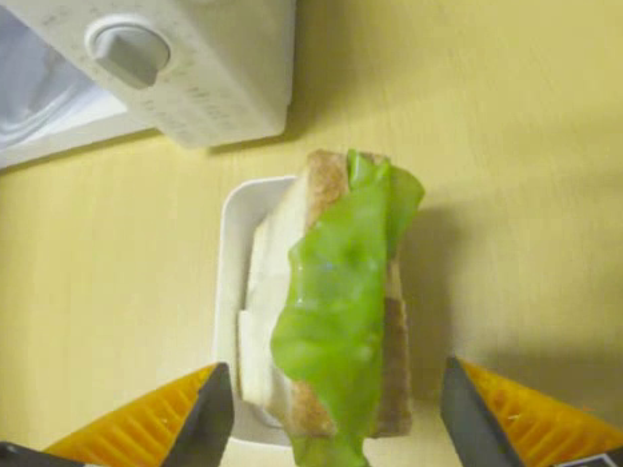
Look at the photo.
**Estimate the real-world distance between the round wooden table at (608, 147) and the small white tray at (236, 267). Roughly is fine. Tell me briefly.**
Estimated: 9in.

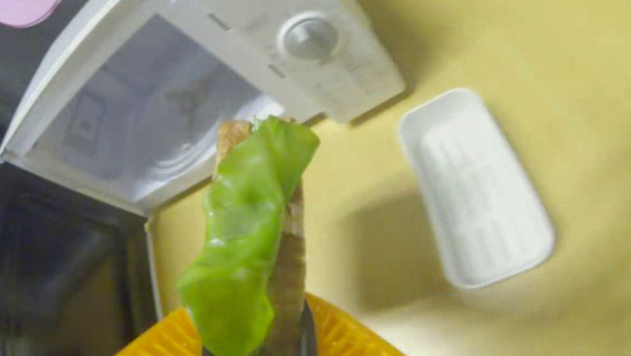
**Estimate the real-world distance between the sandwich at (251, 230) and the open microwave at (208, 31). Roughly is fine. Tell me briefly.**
Estimated: 9in.

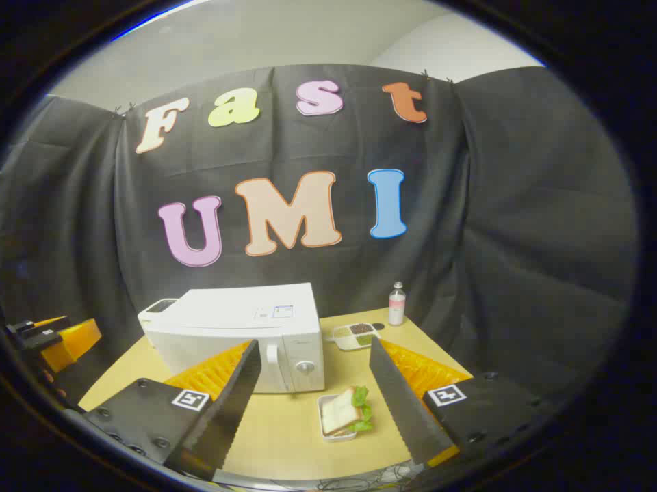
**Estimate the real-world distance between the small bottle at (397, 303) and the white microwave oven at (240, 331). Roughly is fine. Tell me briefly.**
Estimated: 22in.

